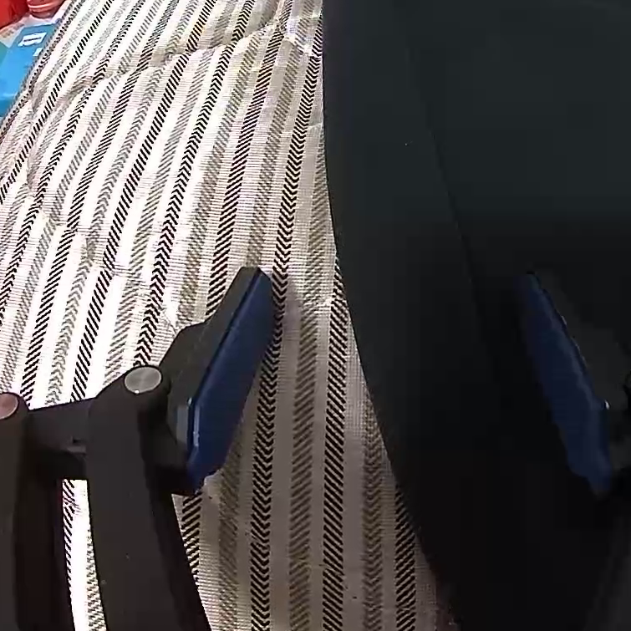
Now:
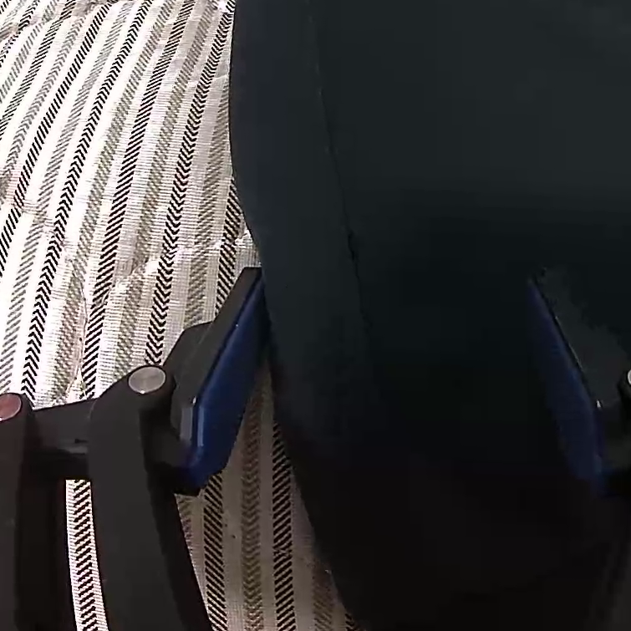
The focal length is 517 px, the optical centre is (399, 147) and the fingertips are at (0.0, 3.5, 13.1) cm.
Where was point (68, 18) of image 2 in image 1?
[146, 70]
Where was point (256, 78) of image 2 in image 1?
[352, 120]
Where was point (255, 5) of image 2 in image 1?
[342, 43]
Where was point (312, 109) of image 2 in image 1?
[421, 156]
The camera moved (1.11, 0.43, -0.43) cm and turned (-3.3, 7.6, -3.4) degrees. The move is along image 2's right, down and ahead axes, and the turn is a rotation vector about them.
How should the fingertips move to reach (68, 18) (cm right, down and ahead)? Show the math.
Same point in image 1: (146, 70)
Lens distortion: too large to triangulate
Depth by eye ≈ 15.3 cm
Right of the camera ≈ -11.8 cm
Down from the camera ≈ -4.6 cm
From the fingertips = (right, down, depth) − fingertips = (-11.8, -4.6, 15.3) − (0.0, 3.5, 13.1) = (-11.8, -8.1, 2.2) cm
Would the fingertips close on that exact spot? no
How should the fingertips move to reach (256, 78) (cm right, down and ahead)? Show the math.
Same point in image 1: (352, 120)
Lens distortion: too large to triangulate
Depth by eye ≈ 13.8 cm
Right of the camera = (x − centre x) × depth / focal length = (256 − 399) × 13.8 / 517 = -3.8 cm
Down from the camera = (y − centre y) × depth / focal length = (78 − 147) × 13.8 / 517 = -1.8 cm
From the fingertips = (right, down, depth) − fingertips = (-3.8, -1.8, 13.8) − (0.0, 3.5, 13.1) = (-3.8, -5.3, 0.7) cm
Would the fingertips close on that exact spot? no
